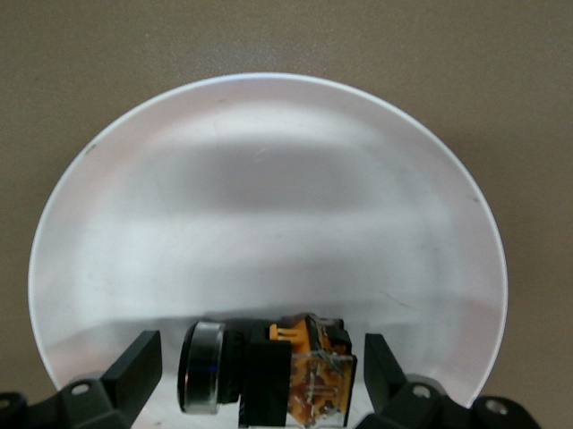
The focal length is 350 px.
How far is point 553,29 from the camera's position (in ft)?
0.42

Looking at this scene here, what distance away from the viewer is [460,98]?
13.3 cm

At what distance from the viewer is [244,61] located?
130mm

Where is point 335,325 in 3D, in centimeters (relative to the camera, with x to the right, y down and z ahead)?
(2.0, 4.8, 15.0)

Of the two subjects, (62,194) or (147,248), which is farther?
(147,248)

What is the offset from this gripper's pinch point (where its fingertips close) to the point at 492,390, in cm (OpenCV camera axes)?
(10.9, 2.4, 0.1)

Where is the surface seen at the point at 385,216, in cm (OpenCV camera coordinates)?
(4.0, 0.0, 14.3)

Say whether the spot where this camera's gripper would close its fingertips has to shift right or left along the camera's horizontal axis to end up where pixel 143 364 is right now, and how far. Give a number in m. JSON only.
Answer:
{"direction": "left", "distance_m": 0.045}

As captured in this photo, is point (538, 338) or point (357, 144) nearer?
point (357, 144)

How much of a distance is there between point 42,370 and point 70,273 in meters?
0.06

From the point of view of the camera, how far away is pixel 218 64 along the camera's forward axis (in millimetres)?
130

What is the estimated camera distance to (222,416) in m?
0.17

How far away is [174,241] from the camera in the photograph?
145mm

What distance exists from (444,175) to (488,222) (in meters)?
0.02

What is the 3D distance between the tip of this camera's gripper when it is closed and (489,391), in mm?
110

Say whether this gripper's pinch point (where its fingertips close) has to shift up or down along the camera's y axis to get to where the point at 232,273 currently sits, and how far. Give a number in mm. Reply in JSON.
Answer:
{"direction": "up", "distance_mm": 35}

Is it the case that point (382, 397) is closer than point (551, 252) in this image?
Yes

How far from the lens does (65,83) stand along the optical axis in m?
0.13

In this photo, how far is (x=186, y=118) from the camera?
126 mm

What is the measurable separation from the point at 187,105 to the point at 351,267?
0.09m

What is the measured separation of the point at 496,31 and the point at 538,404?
171mm

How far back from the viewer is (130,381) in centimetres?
12.1

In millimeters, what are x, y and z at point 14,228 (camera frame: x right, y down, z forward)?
(-116, 5, 146)

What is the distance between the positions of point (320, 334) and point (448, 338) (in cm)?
5.8

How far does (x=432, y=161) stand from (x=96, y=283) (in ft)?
0.47
